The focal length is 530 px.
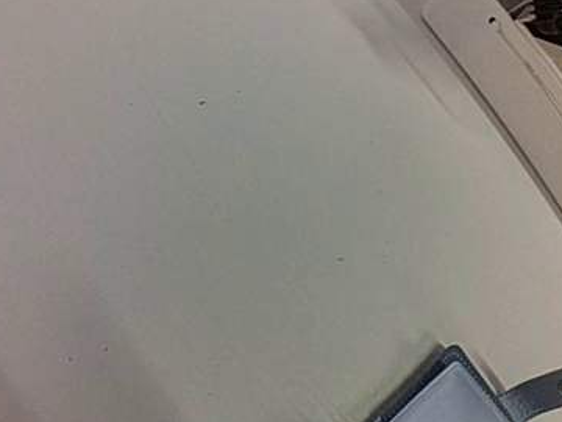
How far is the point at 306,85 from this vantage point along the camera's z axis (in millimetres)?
292

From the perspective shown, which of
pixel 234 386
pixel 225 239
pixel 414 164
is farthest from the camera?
pixel 414 164

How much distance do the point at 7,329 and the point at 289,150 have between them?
0.156 metres

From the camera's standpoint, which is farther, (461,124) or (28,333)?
(461,124)

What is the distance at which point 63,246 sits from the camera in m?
0.195

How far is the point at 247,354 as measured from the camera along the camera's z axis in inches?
8.16

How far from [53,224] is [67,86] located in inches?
2.72

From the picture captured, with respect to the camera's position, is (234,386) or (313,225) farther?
(313,225)

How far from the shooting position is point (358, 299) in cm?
24.1

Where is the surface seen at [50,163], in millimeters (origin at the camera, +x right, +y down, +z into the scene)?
(-96, -19, 207)

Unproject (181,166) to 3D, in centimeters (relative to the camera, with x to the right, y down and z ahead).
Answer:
(-4.4, -2.0, 23.5)

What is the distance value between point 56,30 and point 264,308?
167mm

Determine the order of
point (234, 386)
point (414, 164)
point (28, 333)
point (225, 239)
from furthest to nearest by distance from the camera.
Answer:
point (414, 164) → point (225, 239) → point (234, 386) → point (28, 333)

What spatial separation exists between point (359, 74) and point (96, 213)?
185mm

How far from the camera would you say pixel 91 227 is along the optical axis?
0.204 metres

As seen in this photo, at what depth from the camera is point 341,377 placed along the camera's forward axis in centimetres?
21.9

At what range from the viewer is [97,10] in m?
0.254

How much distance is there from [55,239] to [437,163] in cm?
21.9

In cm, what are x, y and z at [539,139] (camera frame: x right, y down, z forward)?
(17.9, -5.0, 33.8)

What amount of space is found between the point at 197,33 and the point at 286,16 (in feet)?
0.217

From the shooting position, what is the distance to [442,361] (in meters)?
0.237

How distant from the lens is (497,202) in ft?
1.050

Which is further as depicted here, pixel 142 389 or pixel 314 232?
pixel 314 232
